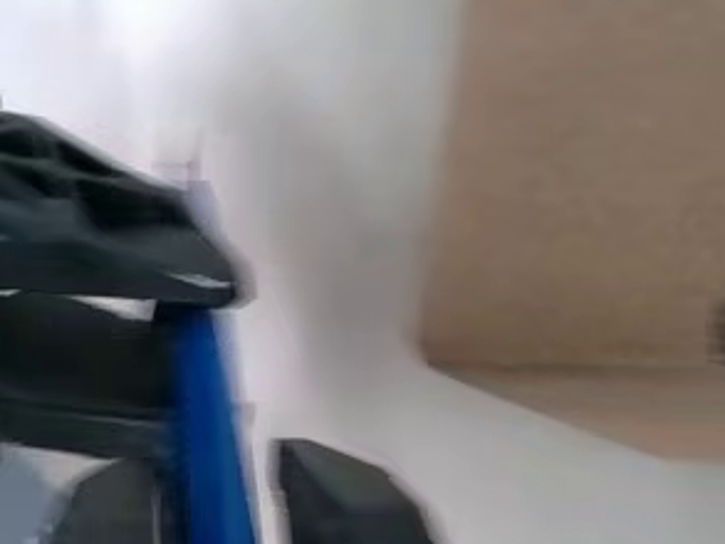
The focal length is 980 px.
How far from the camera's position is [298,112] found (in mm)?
222

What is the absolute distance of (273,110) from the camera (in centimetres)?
22.8

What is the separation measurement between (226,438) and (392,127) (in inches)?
4.64

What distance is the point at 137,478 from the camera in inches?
3.18

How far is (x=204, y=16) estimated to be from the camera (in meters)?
0.25

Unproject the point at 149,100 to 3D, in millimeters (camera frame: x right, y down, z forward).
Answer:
(-56, -45, 258)

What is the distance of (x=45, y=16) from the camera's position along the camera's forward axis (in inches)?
11.95

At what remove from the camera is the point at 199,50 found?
25.0 centimetres

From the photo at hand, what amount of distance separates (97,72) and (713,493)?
0.20 metres

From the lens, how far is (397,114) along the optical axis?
0.669 feet

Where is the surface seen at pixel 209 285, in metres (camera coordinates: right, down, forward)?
(-0.019, 0.002, 0.119)

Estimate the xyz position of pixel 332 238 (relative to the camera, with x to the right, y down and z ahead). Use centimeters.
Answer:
(-0.7, -0.7, 20.7)

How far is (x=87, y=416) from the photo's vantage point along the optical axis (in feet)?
0.40

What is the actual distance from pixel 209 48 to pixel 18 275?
0.14m

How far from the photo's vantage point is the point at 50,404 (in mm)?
123
